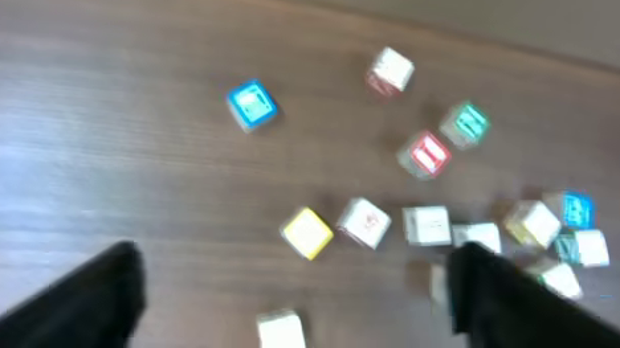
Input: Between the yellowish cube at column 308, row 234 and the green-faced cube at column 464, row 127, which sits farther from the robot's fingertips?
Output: The green-faced cube.
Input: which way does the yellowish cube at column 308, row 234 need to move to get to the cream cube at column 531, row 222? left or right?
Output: Right.
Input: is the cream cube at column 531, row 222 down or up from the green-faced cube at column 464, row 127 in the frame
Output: Down.
